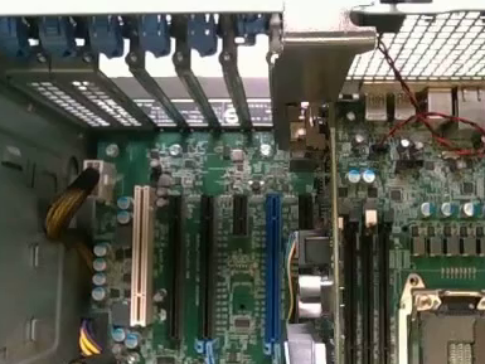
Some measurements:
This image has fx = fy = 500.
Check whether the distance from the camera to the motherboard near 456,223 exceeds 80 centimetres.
No
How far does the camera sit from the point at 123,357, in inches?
12.2 inches
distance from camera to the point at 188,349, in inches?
12.2 inches
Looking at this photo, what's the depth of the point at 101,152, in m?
0.333 metres
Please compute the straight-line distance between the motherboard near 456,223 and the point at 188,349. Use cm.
18.7 centimetres
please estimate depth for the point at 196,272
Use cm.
31.5 centimetres
